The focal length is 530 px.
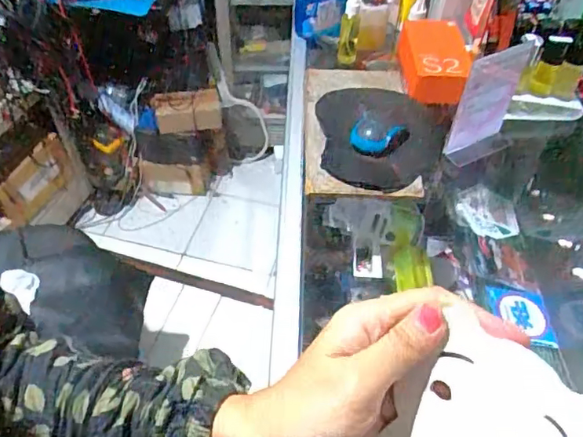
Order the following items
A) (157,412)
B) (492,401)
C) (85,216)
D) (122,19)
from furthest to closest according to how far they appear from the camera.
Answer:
(85,216), (122,19), (157,412), (492,401)

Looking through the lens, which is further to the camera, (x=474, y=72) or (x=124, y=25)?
(x=124, y=25)

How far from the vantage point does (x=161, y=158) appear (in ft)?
6.009

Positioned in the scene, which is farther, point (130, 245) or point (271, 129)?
point (271, 129)

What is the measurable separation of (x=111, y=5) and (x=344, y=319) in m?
1.454

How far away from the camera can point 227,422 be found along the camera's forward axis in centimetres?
27.7

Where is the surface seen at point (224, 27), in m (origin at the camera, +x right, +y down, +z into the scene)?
(-0.229, -0.655, 1.791)

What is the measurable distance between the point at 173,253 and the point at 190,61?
63.8 centimetres

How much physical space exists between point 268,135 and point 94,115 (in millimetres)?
673

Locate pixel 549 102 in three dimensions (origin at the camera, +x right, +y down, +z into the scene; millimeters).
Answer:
(394, -178, 840)

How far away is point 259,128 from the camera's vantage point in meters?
2.085

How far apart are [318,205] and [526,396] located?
0.669 metres

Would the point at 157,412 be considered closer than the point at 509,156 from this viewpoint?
Yes

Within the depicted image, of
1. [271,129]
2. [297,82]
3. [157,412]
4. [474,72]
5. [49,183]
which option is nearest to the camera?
[157,412]

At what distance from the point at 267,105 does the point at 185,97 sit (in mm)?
382

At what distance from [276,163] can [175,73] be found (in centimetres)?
51.1

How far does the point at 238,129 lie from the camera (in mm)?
2111

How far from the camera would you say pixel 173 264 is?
1754 mm

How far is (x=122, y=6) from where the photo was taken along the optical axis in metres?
1.465

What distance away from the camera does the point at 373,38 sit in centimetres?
98.3

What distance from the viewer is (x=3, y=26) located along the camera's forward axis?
127.9 centimetres

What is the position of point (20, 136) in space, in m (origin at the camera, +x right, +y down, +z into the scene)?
(-0.788, -0.240, 1.487)

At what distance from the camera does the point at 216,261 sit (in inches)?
68.92
